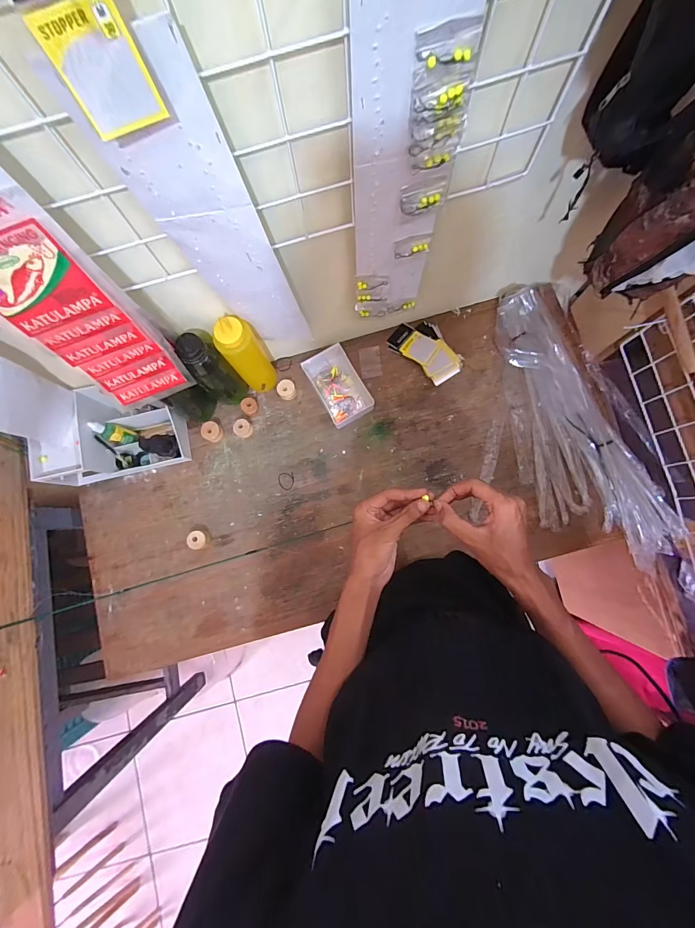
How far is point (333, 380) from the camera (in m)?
0.683
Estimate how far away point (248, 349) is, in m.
0.594
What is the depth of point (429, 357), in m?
0.687
